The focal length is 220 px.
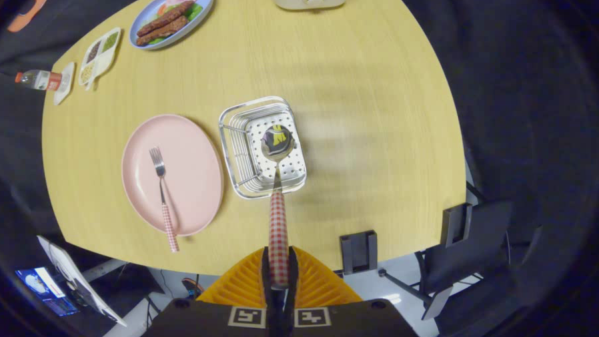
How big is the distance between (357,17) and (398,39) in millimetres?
86

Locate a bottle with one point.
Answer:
(38, 79)

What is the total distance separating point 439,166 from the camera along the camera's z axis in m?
0.29

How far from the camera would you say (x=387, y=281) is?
1139 mm

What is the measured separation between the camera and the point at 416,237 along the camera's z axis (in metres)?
0.30

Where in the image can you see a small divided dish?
(99, 55)

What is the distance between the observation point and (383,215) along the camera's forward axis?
297mm

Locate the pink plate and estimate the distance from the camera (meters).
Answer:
(172, 173), 0.300 meters

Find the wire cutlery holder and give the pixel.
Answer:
[262,147]

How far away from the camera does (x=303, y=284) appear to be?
0.10m

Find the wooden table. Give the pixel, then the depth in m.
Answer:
(361, 107), 0.289 m

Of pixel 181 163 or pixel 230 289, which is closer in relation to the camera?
pixel 230 289

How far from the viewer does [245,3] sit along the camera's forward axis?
0.917 feet

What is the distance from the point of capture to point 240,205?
0.995ft

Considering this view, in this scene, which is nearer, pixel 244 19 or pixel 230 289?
pixel 230 289

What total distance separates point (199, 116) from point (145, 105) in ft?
0.43

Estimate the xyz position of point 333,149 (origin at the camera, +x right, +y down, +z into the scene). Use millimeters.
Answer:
(47, -30, 293)

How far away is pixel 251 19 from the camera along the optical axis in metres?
0.28

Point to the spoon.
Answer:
(277, 180)

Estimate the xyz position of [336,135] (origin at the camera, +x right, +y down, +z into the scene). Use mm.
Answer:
(52, -51, 292)

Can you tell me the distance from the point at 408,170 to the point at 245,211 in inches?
9.90

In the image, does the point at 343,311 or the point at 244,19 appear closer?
the point at 343,311

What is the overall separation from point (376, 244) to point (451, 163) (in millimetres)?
192
